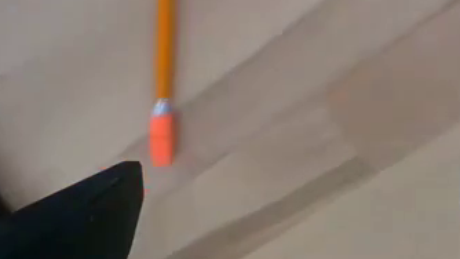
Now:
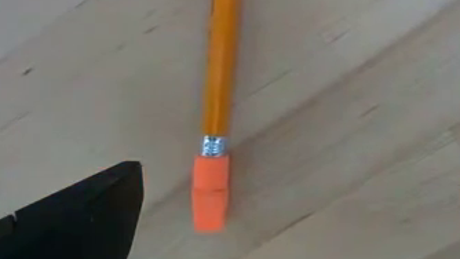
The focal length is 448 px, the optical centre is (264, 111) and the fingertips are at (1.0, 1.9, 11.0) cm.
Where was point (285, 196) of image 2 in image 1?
[212, 140]
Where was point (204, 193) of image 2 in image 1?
[158, 138]
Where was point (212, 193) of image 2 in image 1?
[163, 138]
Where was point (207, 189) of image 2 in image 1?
[159, 136]
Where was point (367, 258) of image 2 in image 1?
[270, 182]
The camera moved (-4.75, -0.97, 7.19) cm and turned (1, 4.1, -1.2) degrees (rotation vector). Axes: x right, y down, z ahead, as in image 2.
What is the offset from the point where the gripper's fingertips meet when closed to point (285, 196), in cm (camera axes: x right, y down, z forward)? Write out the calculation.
Match in image 1: (212, 140)
Lens distortion: small
With the camera's turn undone = (212, 140) rotated by (-1, -4.1, 1.2) degrees = (178, 147)
Shift in x = 178 - 285 = -107 px
Pixels from centre = 178 - 264 = -86 px
Depth = (focal length * move right - pixels from centre * move ahead) / shift = (448 * (-4.75) - (-86) * 7.19) / (-107) = (-2128 - (-618.34)) / (-107) = -1509.66 / (-107) = 14.1 cm
Right of the camera = (x - centre x) * depth / focal length = (285 - 264) * 14.1 / 448 = 0.7 cm
Down from the camera = (y - centre y) * depth / focal length = (196 - 111) * 14.1 / 448 = 2.7 cm
Offset = (right, down, depth) - fingertips = (0.7, 2.7, 14.1) - (1.0, 1.9, 11.0) = (-0.3, 0.8, 3.1) cm
Between the fingers? no
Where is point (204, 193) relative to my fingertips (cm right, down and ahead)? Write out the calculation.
Match in image 1: (158, 138)
Lens distortion: small
With the camera's turn undone = (158, 138) rotated by (-1, -4.1, 1.2) degrees = (123, 144)
Shift in x = 123 - 204 = -81 px
Pixels from centre = 123 - 264 = -141 px
Depth = (focal length * move right - pixels from centre * move ahead) / shift = (448 * (-4.75) - (-141) * 7.19) / (-81) = (-2128 - (-1013.79)) / (-81) = -1114.21 / (-81) = 13.8 cm
Right of the camera = (x - centre x) * depth / focal length = (204 - 264) * 13.8 / 448 = -1.8 cm
Down from the camera = (y - centre y) * depth / focal length = (193 - 111) * 13.8 / 448 = 2.5 cm
Offset = (right, down, depth) - fingertips = (-1.8, 2.5, 13.8) - (1.0, 1.9, 11.0) = (-2.8, 0.6, 2.8) cm
Between the fingers? no
